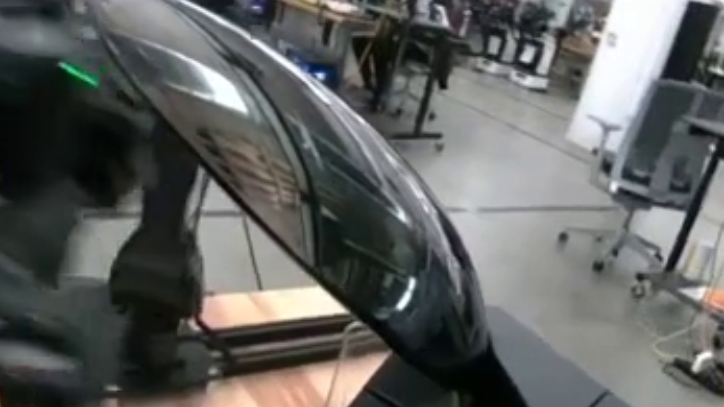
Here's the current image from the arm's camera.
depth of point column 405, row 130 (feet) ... 17.7
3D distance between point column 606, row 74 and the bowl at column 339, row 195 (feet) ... 17.6
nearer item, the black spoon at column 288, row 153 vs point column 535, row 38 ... black spoon at column 288, row 153
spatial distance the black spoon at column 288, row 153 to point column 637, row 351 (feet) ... 10.6
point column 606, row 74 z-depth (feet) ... 16.5
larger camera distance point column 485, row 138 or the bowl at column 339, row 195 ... point column 485, row 138
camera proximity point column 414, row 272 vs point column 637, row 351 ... point column 414, row 272
